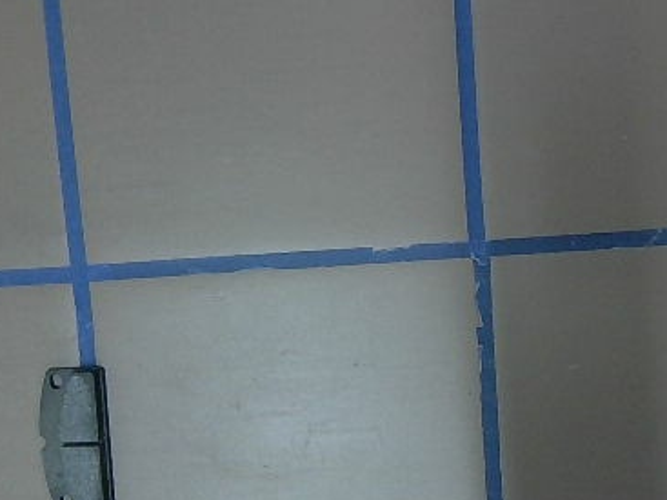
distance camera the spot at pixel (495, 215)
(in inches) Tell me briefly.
Approximately 19.7 in.
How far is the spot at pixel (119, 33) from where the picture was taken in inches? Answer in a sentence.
I'd estimate 20.6 in.
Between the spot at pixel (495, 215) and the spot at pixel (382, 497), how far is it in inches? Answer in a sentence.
I get 7.4 in.
